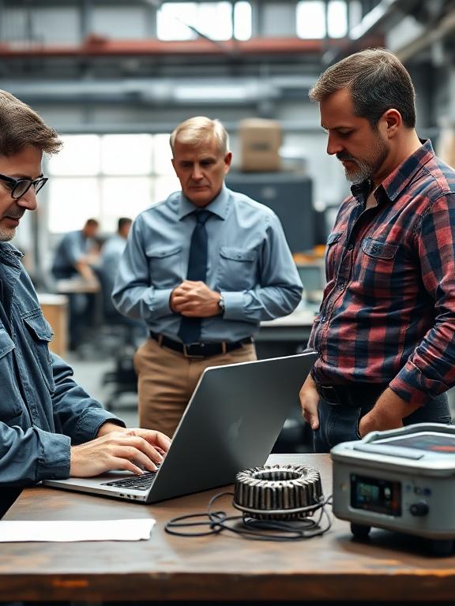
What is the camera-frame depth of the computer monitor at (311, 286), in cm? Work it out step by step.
Edge pixels: (312, 264), (317, 304)
Actual span parallel to the image plane ≈ 22.0 cm
Apparent span = √((317 − 312)² + (304 − 264)²) = 40 px
Focal length ≈ 900 px
Distance from the camera = focal length × actual span ÷ apparent span = 900 × 22.0 ÷ 40 = 495.0 cm
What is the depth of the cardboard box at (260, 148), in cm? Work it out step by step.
Edge pixels: (260, 118), (260, 171)
Actual span parallel to the image plane ≈ 33.7 cm
Apparent span = 171 − 118 = 53 px
Distance from the camera = focal length × actual span ÷ apparent span = 900 × 33.7 ÷ 53 = 572.3 cm
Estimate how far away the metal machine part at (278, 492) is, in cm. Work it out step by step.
Edge pixels: (233, 493), (323, 493)
Actual span parallel to the image plane ≈ 12.7 cm
Apparent span = 323 − 233 = 90 px
Distance from the camera = focal length × actual span ÷ apparent span = 900 × 12.7 ÷ 90 = 127.0 cm
